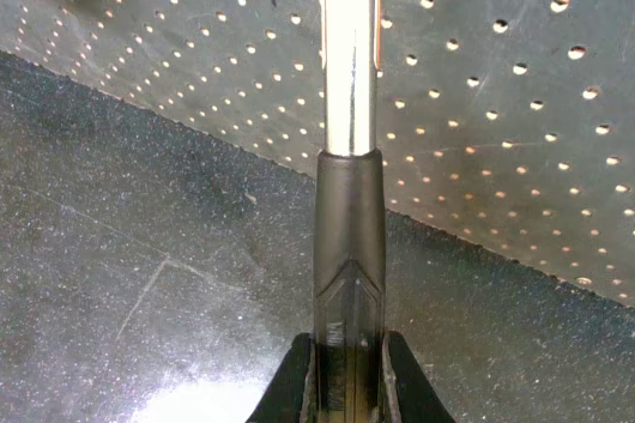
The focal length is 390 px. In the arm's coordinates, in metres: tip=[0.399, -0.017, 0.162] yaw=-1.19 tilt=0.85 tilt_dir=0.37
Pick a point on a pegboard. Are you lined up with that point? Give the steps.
Pegboard: at (555, 101)
Going straight down, the gripper lands at: (347, 339)
Gap right in the image ≈ 0.074 m
Gap up in the image ≈ 0.087 m
Image right, in the arm's axes = (cos(yaw), sin(yaw)) = (cos(-1.19), sin(-1.19)) = (0.372, -0.928)
Image up, in the arm's axes = (-sin(yaw), cos(yaw)) = (0.928, 0.372)
Move = gap right × image right + gap up × image up = 0.074 × (0.372, -0.928) + 0.087 × (0.928, 0.372) = (0.108, -0.036) m
Target = tip + move = (0.399, -0.017) + (0.108, -0.036) = (0.507, -0.053) m
Length of the move = √(0.108² + (-0.036)²) = 0.114 m
Lined up (within 0.02 m)? 0.114 ≥ 0.02, so no
